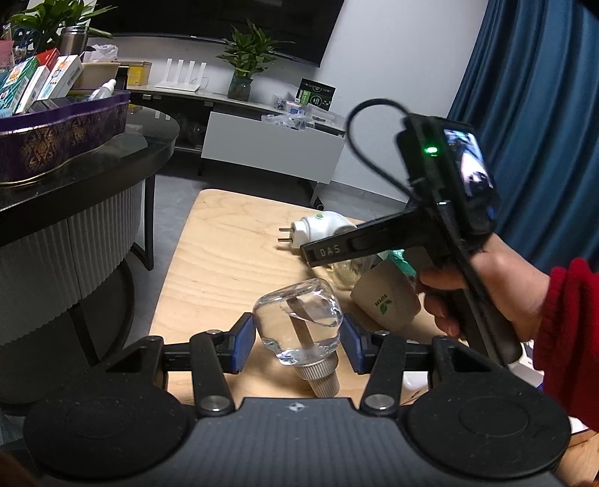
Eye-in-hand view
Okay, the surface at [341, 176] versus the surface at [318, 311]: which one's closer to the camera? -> The surface at [318, 311] is nearer the lens.
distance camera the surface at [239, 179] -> About 150.8 centimetres from the camera.
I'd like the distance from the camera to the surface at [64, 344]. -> 43.5 centimetres, roughly.
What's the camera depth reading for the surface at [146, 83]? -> Maybe 116.2 centimetres.
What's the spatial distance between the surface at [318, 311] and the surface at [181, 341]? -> 12.0 centimetres
